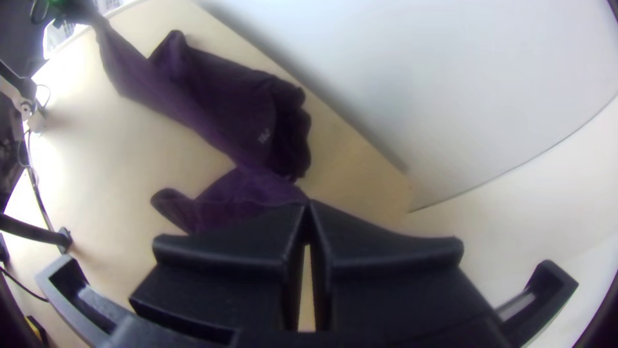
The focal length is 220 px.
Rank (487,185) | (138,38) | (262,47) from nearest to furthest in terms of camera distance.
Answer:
1. (138,38)
2. (487,185)
3. (262,47)

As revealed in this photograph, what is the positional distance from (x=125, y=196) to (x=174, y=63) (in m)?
0.326

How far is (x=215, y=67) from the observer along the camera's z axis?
51.0cm

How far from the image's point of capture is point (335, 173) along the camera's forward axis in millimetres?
539

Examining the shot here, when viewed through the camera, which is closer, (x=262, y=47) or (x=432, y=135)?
(x=432, y=135)

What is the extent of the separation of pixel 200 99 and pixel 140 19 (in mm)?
476

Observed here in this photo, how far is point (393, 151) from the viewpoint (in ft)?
2.784

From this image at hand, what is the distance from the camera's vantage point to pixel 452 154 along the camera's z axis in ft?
2.241

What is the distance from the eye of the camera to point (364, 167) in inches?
22.98

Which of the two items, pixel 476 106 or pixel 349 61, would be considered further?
pixel 349 61

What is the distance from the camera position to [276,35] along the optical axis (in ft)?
2.563

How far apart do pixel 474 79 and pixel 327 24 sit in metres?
0.490

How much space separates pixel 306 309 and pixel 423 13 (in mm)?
758

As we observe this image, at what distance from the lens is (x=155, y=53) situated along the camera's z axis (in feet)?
1.446

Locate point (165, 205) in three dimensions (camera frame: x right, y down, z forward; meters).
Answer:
(-0.276, 0.111, 0.347)

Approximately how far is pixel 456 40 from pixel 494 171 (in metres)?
0.493

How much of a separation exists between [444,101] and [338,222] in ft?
2.234

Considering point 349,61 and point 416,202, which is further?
point 416,202

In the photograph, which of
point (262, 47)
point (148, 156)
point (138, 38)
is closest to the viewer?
point (148, 156)

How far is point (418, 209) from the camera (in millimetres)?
985

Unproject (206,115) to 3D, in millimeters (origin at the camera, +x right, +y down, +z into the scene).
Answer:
(-225, -72, 446)

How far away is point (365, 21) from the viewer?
1.857ft

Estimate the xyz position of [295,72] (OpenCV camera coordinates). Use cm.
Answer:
(-5.6, -30.2, 85.2)
